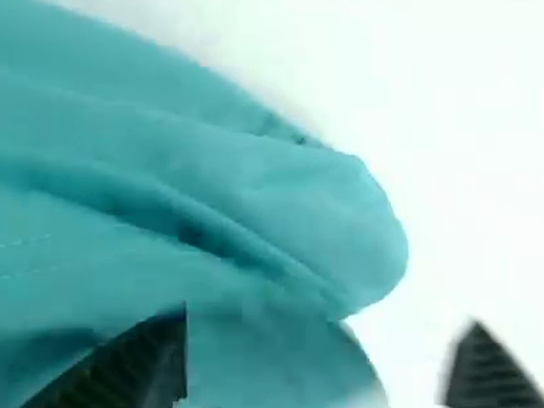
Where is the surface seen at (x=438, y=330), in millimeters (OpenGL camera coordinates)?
(55, -42, -202)

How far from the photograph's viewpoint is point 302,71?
196 millimetres

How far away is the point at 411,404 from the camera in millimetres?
199

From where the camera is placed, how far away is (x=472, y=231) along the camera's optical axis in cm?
20.6

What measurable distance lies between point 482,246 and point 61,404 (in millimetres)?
154

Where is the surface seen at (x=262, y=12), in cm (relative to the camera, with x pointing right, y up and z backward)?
(-0.3, 6.1, -19.4)

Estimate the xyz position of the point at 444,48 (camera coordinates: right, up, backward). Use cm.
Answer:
(5.7, 5.1, -20.6)

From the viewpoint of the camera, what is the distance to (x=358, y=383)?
196 millimetres

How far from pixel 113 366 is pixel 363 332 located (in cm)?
10.8

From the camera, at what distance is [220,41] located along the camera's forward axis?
191mm

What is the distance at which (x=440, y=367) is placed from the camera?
0.20 meters

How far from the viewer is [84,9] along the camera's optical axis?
18.5 centimetres

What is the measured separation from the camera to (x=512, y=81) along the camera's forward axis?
0.689ft

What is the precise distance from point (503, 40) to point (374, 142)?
2.22 inches

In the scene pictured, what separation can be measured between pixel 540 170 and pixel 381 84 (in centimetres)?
6.3

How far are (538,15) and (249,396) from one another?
15.8cm

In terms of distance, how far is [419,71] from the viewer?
8.02 inches

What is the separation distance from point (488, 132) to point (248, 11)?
0.09 meters
